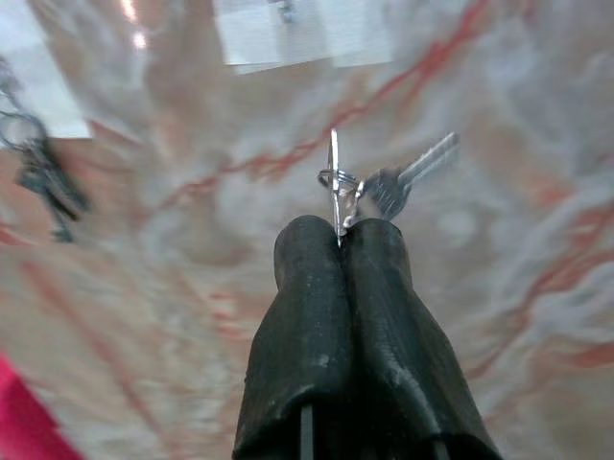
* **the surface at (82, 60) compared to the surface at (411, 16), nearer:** The surface at (411, 16).
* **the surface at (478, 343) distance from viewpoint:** 32 cm.
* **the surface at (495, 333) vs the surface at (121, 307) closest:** The surface at (495, 333).
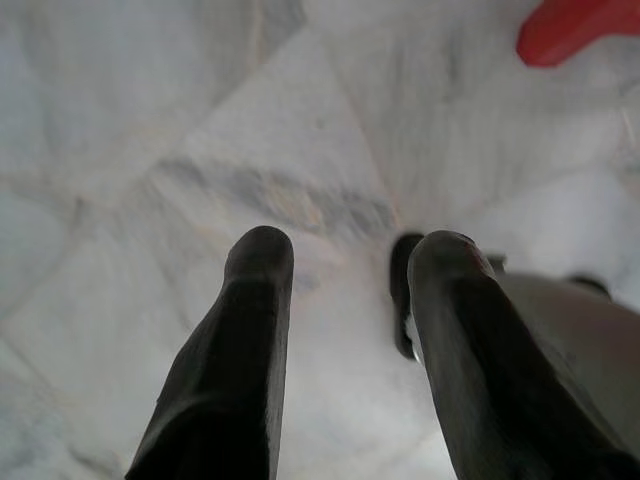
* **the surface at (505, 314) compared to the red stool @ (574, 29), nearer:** The surface at (505, 314).
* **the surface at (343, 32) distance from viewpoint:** 61 cm.
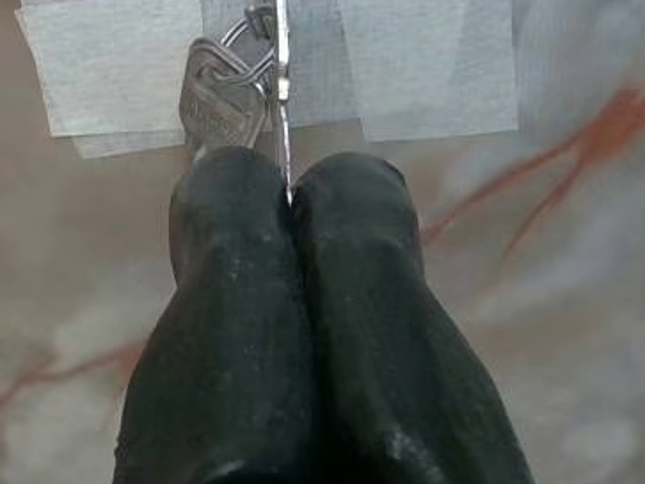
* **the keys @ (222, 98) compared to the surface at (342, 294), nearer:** The surface at (342, 294).
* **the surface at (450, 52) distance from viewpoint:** 15 cm.
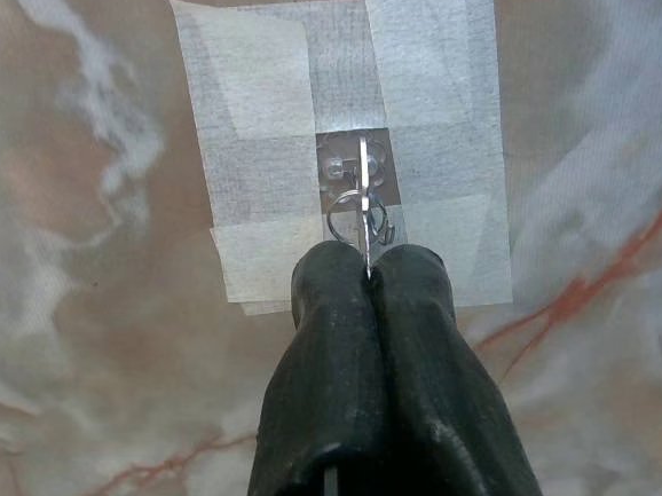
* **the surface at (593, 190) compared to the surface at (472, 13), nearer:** The surface at (472, 13).
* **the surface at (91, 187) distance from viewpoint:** 13 cm.
